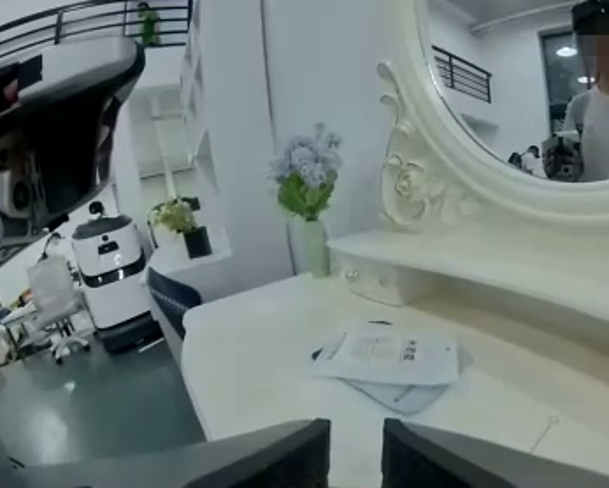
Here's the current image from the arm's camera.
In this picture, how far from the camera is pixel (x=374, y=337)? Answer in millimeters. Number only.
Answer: 294
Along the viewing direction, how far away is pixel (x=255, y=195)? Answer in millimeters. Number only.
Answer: 1082
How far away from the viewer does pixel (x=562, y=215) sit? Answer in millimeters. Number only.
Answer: 218
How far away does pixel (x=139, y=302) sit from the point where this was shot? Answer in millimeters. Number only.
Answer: 2127
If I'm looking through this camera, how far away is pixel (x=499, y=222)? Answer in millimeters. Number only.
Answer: 306
